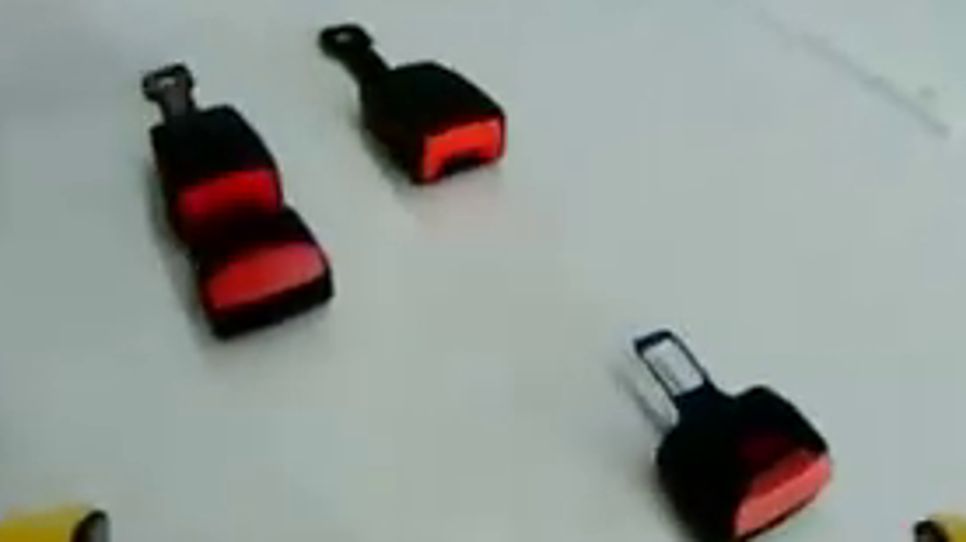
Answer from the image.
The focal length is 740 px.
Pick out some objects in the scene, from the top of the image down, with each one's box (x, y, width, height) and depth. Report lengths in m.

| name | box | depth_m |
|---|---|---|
| black seat belt buckle | [318, 24, 190, 161] | 0.342 |
| black seat belt buckle | [140, 63, 144, 182] | 0.294 |
| black seat belt buckle | [189, 206, 143, 133] | 0.260 |

